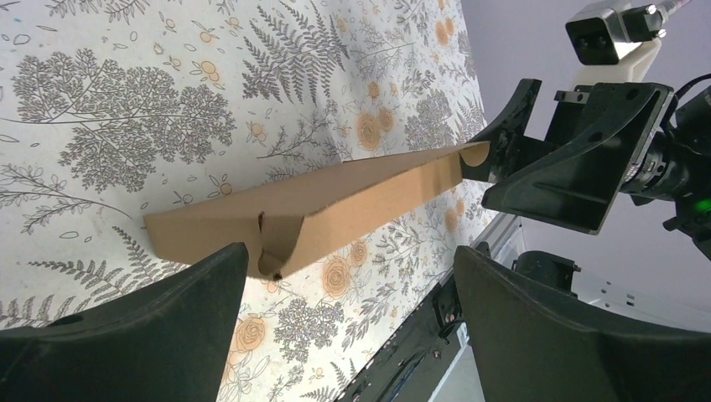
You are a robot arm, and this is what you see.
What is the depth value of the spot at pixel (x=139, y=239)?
About 23.7cm.

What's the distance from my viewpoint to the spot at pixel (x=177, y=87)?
About 26.2cm.

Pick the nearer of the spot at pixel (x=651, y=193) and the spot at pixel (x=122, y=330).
The spot at pixel (x=122, y=330).

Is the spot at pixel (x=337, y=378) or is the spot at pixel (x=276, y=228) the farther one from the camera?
The spot at pixel (x=337, y=378).

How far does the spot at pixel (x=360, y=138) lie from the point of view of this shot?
About 41.5cm.

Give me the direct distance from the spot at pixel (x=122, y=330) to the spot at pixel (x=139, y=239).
About 19.5cm.

